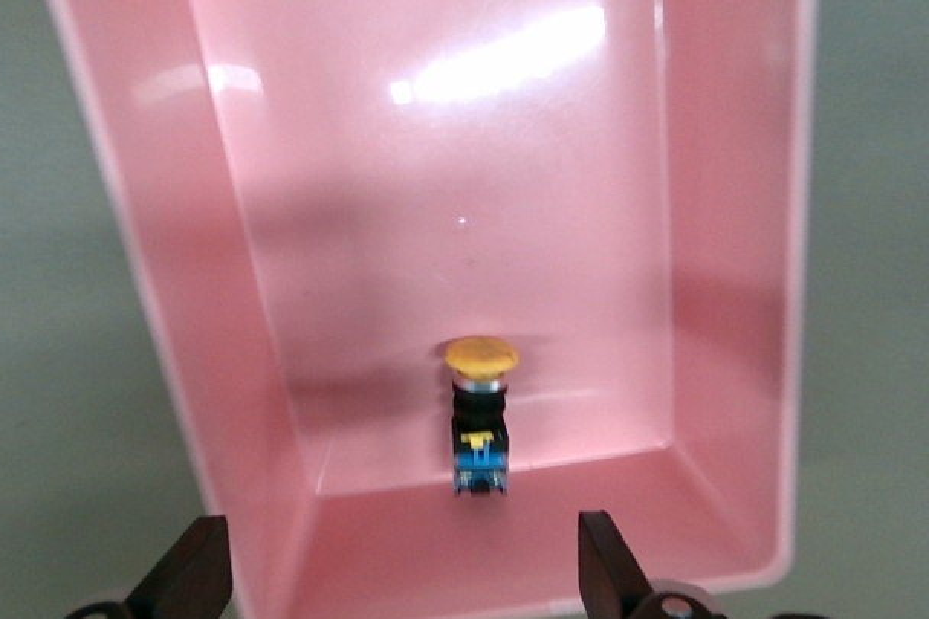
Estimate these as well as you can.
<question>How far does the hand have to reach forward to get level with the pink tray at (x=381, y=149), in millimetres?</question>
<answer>approx. 149 mm</answer>
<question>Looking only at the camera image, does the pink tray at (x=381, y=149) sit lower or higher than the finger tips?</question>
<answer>higher</answer>
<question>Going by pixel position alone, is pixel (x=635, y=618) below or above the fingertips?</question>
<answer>below</answer>
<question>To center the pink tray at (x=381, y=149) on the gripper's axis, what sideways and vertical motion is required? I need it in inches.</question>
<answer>0.8 in to the left, then 4.9 in up</answer>
